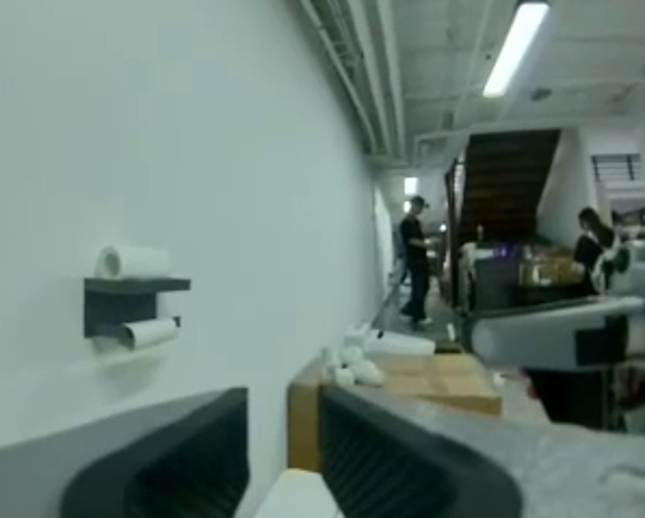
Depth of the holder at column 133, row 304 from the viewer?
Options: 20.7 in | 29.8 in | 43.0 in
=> 20.7 in
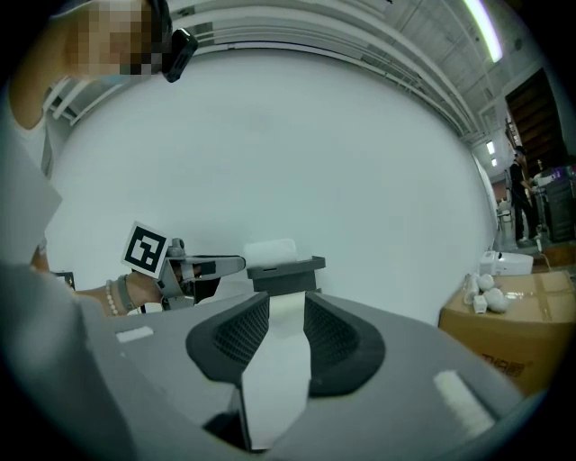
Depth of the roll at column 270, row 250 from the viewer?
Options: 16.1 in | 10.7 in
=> 10.7 in
